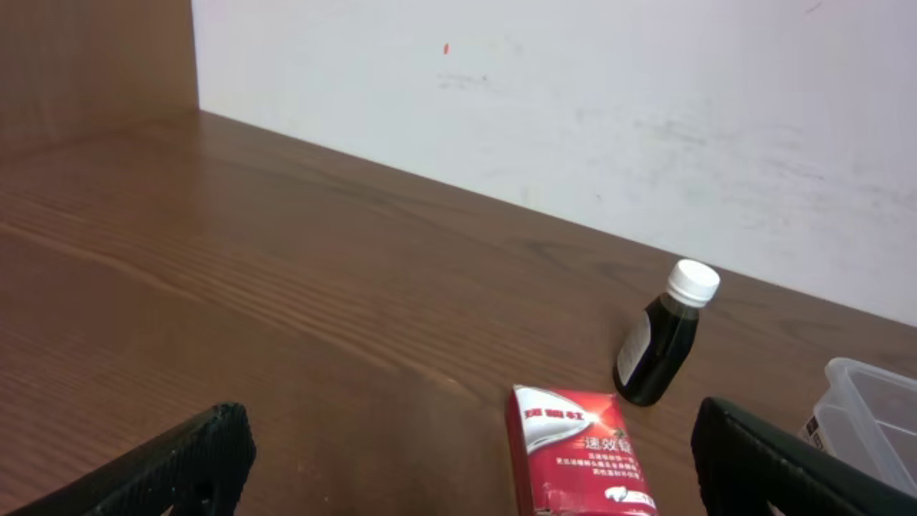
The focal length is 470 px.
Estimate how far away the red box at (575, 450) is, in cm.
27.0
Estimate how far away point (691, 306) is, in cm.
31.4
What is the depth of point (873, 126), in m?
0.48
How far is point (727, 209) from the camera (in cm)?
55.9
